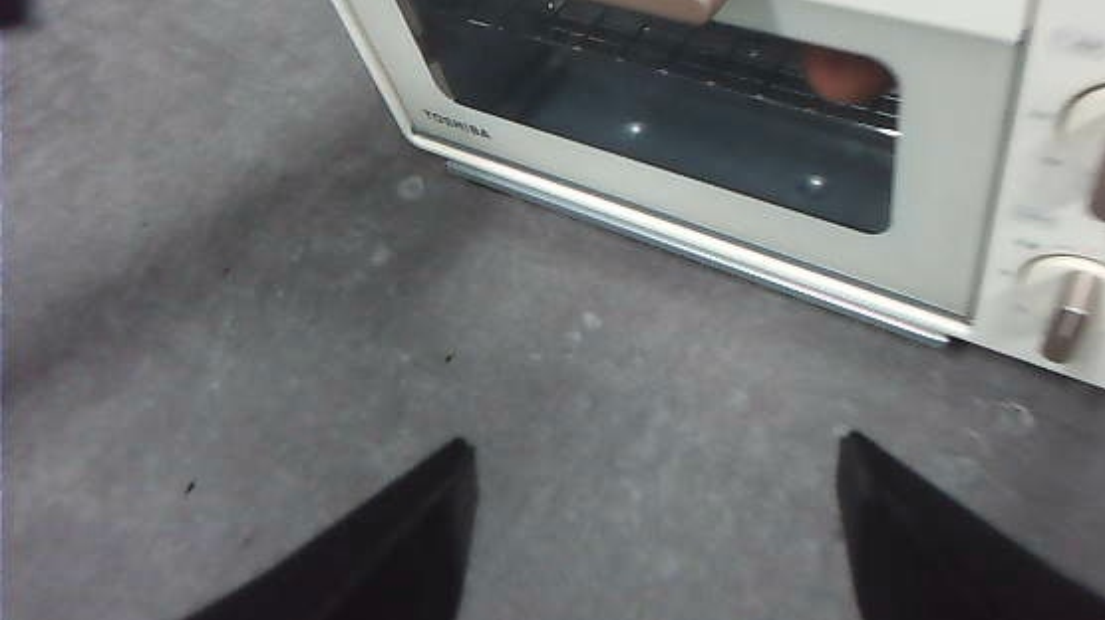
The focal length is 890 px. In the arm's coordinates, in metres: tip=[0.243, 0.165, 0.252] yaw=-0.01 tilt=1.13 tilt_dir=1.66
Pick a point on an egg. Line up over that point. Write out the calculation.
Egg: pixel (849, 76)
Spot straight below the gripper: below the image
Gap right in the image: about 0.052 m
Gap up in the image: about 0.206 m
Image right, in the arm's axes = (cos(yaw), sin(yaw)) = (cos(-0.01), sin(-0.01)) = (1.000, -0.010)
Image up, in the arm's axes = (-sin(yaw), cos(yaw)) = (0.010, 1.000)
Move = gap right * image right + gap up * image up = 0.052 * (1.000, -0.010) + 0.206 * (0.010, 1.000) = (0.054, 0.205) m
Goal = tip + move = (0.243, 0.165) + (0.054, 0.205) = (0.297, 0.370) m
Distance to move = sqrt(0.054^2 + 0.205^2) = 0.212 m
Lined up before moving (within 0.02 m)? 0.212 >= 0.02, so no
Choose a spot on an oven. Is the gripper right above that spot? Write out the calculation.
Oven: pixel (795, 34)
Spot straight below the gripper: below the image
Gap right in the image: about 0.033 m
Gap up in the image: about 0.177 m
Image right, in the arm's axes = (cos(yaw), sin(yaw)) = (cos(-0.01), sin(-0.01)) = (1.000, -0.010)
Image up, in the arm's axes = (-sin(yaw), cos(yaw)) = (0.010, 1.000)
Move = gap right * image right + gap up * image up = 0.033 * (1.000, -0.010) + 0.177 * (0.010, 1.000) = (0.035, 0.177) m
Goal = tip + move = (0.243, 0.165) + (0.035, 0.177) = (0.278, 0.342) m
Distance to move = sqrt(0.035^2 + 0.177^2) = 0.180 m
Lined up (within 0.02 m)? 0.180 >= 0.02, so no
